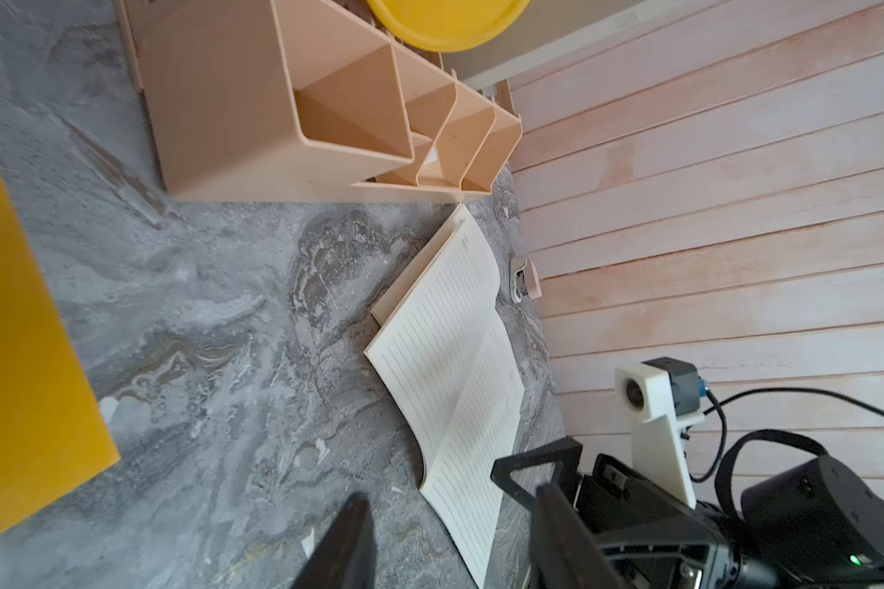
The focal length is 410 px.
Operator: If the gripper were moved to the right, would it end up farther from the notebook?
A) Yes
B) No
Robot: A)
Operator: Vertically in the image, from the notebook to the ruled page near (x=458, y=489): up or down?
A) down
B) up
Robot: A)
